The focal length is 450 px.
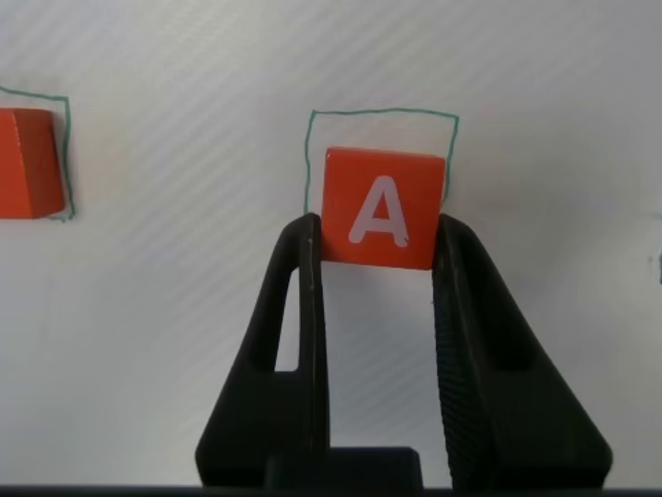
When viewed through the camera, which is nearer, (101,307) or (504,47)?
(504,47)

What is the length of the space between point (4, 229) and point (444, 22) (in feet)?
0.474

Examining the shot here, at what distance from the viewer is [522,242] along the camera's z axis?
136mm

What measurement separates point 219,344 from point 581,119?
13.0 cm

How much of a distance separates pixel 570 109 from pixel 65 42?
0.143 m

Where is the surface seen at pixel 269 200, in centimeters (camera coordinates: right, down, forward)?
(-1.8, -1.4, 13.4)

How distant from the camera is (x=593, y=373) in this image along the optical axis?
147mm

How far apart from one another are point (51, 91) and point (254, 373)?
106 mm

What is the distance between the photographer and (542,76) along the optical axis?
123 mm

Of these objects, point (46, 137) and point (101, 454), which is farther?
point (101, 454)

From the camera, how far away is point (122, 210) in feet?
0.444

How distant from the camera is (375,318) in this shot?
0.470ft

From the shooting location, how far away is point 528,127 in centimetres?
12.7

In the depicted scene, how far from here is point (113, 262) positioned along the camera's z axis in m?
0.140

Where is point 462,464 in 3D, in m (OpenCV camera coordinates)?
(0.023, 0.039, 0.079)

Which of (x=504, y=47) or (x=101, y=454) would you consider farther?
(x=101, y=454)

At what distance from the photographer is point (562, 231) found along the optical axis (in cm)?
13.5

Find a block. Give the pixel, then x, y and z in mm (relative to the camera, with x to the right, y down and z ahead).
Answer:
(382, 207), at (13, -10, 110)
